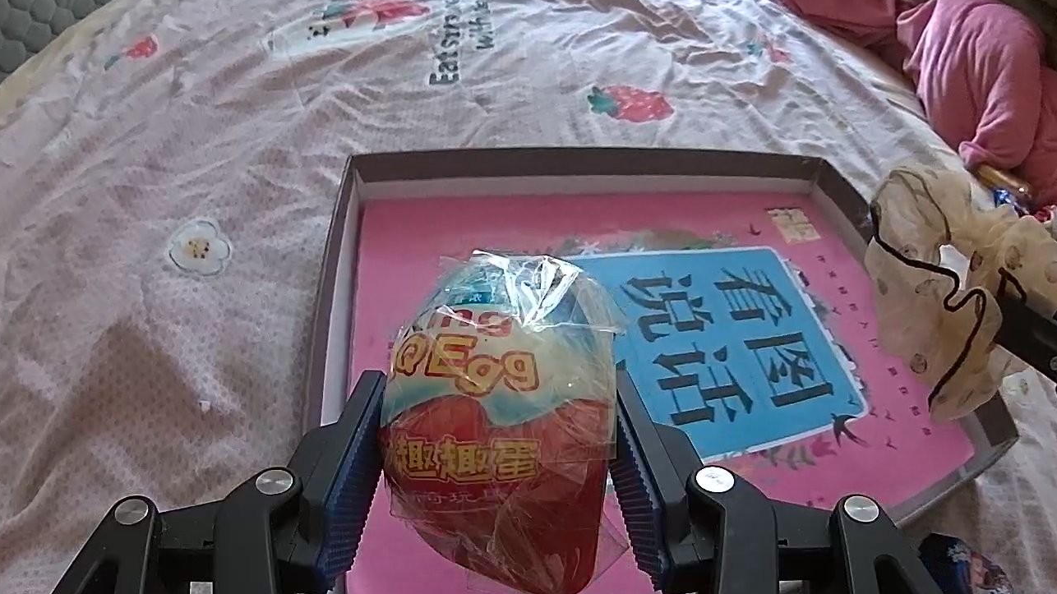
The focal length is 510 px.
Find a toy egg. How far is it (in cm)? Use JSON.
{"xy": [501, 428], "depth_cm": 8.5}
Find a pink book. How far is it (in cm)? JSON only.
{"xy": [426, 577], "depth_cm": 13.5}
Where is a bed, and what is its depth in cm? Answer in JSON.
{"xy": [139, 150], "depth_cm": 26.4}
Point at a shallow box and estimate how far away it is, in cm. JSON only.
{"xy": [336, 279], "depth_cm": 20.2}
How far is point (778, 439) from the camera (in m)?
0.175
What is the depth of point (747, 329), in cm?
21.9
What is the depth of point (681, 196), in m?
0.288
